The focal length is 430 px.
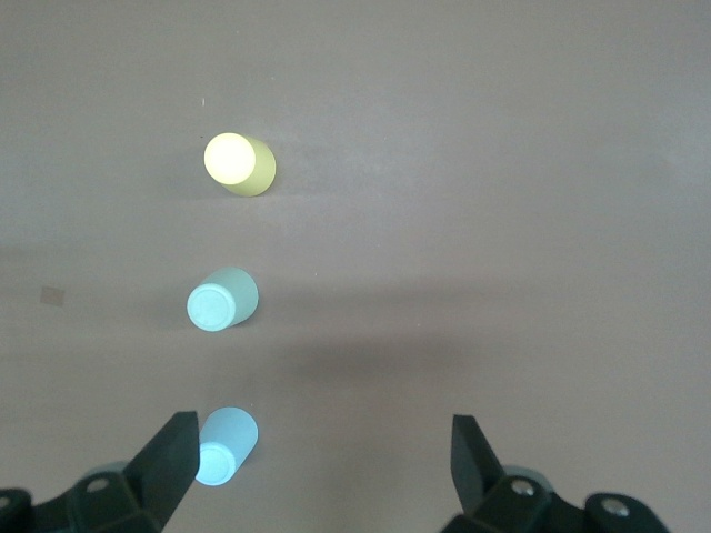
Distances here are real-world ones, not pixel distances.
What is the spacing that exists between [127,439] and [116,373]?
0.313 ft

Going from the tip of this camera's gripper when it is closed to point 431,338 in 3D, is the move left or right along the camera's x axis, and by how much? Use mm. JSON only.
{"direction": "right", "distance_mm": 110}

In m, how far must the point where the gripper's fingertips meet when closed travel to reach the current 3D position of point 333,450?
0.479

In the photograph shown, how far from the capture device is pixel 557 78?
0.546m

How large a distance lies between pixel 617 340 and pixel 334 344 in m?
0.389

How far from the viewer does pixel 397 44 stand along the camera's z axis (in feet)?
1.766

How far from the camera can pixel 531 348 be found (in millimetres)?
588

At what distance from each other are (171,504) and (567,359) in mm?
580

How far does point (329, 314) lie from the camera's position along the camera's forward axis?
578 mm

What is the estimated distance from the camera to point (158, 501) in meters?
0.121

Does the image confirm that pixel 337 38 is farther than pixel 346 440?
No

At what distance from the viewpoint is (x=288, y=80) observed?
0.541 metres

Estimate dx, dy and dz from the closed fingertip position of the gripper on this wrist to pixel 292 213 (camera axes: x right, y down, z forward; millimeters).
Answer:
(-75, -131, 397)

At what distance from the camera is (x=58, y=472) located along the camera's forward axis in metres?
0.597

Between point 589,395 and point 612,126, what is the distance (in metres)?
0.367

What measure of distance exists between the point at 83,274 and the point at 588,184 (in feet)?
2.222

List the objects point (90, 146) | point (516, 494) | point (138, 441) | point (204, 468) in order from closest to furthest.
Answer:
point (516, 494)
point (204, 468)
point (90, 146)
point (138, 441)

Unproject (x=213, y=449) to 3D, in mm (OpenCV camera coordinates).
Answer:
(-172, 216, 510)

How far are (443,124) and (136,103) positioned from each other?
393mm

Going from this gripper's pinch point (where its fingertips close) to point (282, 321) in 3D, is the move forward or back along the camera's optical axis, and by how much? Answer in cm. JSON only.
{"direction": "forward", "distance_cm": 41.4}

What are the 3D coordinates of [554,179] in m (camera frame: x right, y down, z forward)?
(0.258, -0.117, 0.561)

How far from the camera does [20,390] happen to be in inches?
22.90

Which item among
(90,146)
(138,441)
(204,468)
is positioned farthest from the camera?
(138,441)

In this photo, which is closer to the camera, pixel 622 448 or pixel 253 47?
pixel 253 47

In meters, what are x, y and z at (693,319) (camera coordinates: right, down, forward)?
(0.463, 0.070, 0.587)

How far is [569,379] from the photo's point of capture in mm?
594

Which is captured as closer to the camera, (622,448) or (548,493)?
(548,493)
